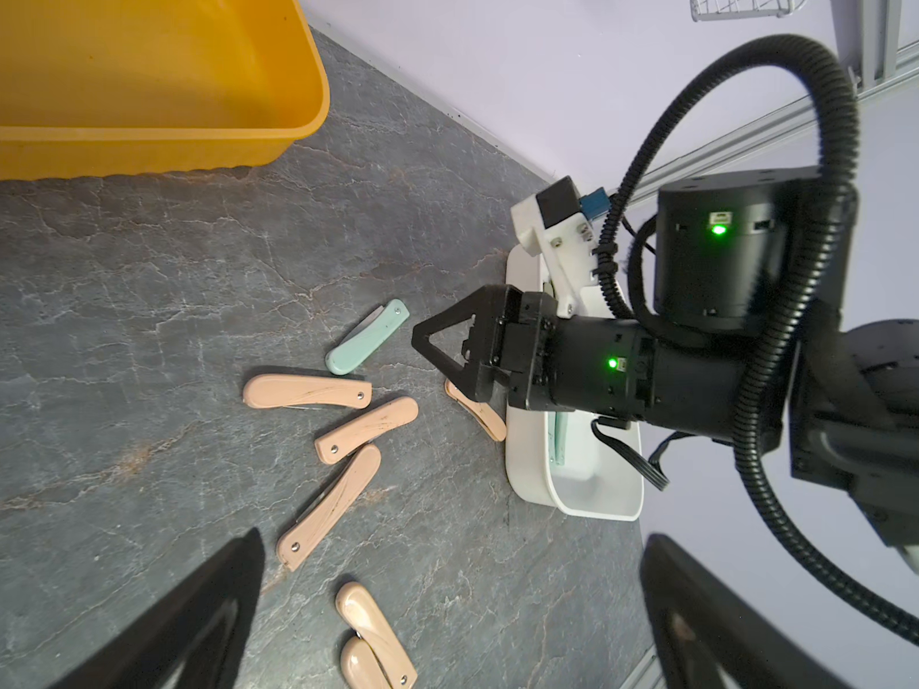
sideways offset the black ribbed hose at (827, 87) vs gripper -> 11.9 cm to the right
In the wrist camera image, what side-to-side and up-down translation aligns the tool tip with the yellow box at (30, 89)? -> 23.5 cm to the left and 10.8 cm up
How far forward until the jaws are level with the yellow box? -> 19.6 cm
Teleop check — nudging the hand 20 cm forward, would it still be short of the black ribbed hose at (827, 87)? -> No
Estimate the vertical offset, in the gripper's frame, from the end-effector axis to the black ribbed hose at (827, 87). -> 9.9 cm up
